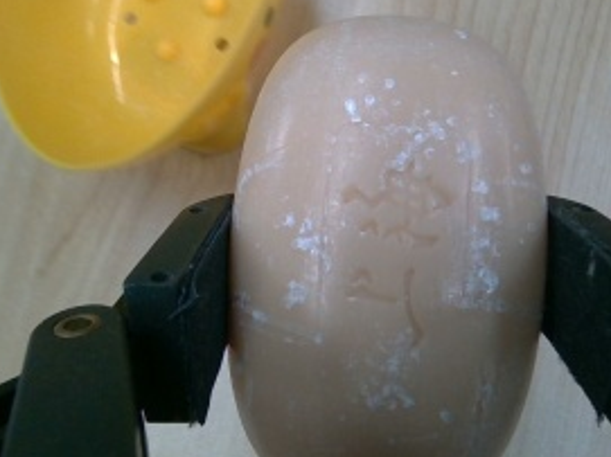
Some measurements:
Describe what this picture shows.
A dark gripper holds a worn, beige, bar-of-soap-like object with faint engraved marks above a light wooden surface, with a yellow perforated dish nearby.

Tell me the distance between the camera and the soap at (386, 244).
7.2 centimeters.

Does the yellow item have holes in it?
Yes, the yellow item has several small holes.

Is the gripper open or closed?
Closed around an object

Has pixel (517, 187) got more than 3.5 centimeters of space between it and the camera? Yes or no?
Yes.

